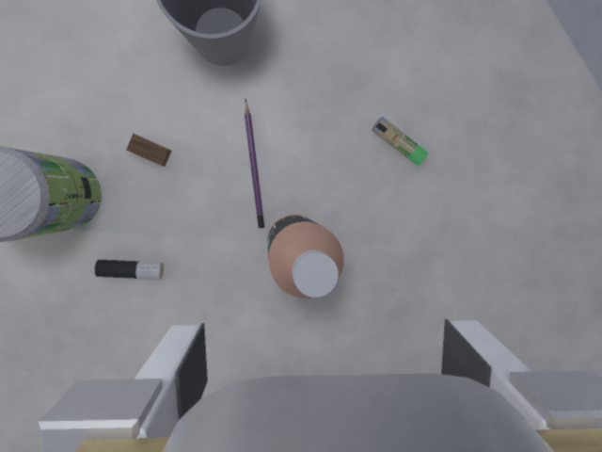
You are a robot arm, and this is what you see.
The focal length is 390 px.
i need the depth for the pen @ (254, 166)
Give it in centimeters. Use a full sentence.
The estimated depth of the pen @ (254, 166) from the camera is 41.8 cm.
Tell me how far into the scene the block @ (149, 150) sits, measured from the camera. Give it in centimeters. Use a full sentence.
The block @ (149, 150) lies at roughly 40.0 cm from the camera.
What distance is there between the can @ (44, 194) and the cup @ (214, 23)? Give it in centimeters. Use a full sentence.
The distance separating the can @ (44, 194) and the cup @ (214, 23) is roughly 23.8 cm.
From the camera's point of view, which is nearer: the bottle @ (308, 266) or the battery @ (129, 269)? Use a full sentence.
Weighing the bottle @ (308, 266) against the battery @ (129, 269) for camera distance, the nearer is the bottle.
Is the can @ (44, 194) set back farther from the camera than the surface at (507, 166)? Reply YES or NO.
NO.
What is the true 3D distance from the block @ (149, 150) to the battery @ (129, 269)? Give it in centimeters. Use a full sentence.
The block @ (149, 150) and the battery @ (129, 269) are 12.5 cm apart.
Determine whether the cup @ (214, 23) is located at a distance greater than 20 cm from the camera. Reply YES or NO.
YES.
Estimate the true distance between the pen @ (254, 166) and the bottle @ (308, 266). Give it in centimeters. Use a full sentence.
The real-world distance between the pen @ (254, 166) and the bottle @ (308, 266) is approximately 19.0 cm.
